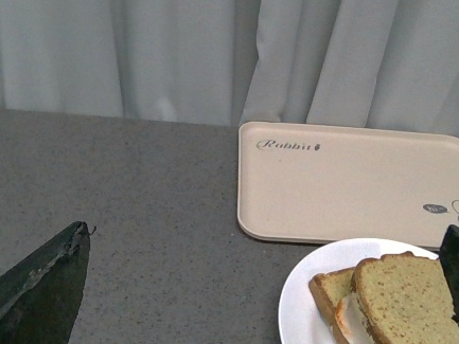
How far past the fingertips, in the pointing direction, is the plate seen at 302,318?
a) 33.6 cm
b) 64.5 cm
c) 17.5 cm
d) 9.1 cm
c
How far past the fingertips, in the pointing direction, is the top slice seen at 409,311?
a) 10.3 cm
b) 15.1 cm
b
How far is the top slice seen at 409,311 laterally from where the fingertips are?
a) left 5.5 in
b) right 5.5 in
b
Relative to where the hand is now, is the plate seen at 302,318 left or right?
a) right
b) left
a
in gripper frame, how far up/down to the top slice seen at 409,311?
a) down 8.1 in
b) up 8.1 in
a
